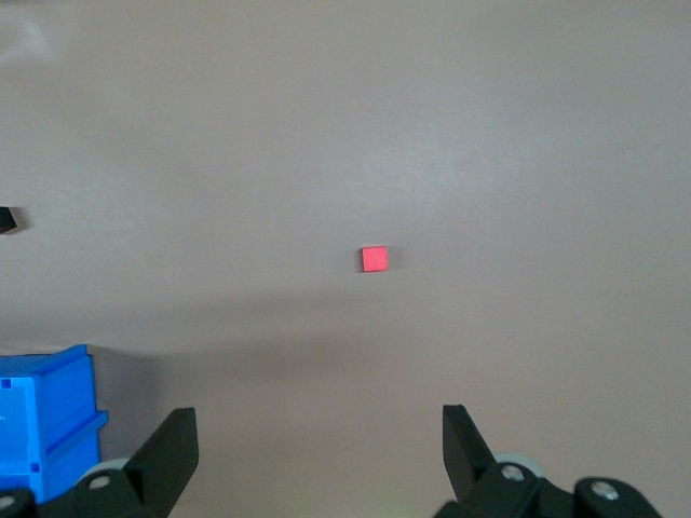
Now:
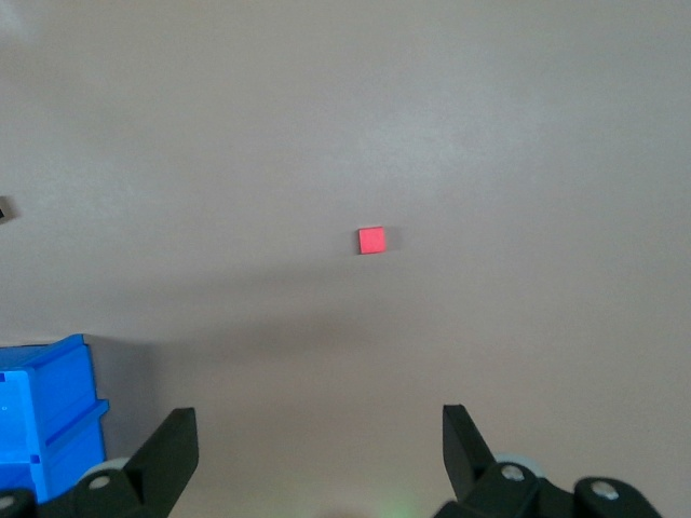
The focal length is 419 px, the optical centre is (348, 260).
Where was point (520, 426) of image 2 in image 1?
[516, 446]
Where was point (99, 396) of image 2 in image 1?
[99, 407]
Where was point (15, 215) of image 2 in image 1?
[27, 225]
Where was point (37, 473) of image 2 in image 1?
[35, 482]
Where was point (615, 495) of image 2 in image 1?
on the gripper
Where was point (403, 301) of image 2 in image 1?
[403, 319]
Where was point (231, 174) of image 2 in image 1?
[240, 192]
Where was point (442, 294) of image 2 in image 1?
[441, 312]
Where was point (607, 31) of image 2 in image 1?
[597, 70]
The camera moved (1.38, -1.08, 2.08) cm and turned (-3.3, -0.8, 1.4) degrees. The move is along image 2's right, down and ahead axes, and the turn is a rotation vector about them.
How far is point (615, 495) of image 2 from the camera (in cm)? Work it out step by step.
In image 1: it moves with the camera, so can't triangulate
Depth ≈ 9.2 cm
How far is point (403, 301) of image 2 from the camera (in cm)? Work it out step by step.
In image 1: (403, 319)
Lens distortion: small
Without the rotation = (403, 319) rotated by (3.3, 0.8, -1.4) degrees = (410, 293)
Shift in y = 293 − 301 = -8 px, too small to triangulate
Depth ≈ 65.4 cm
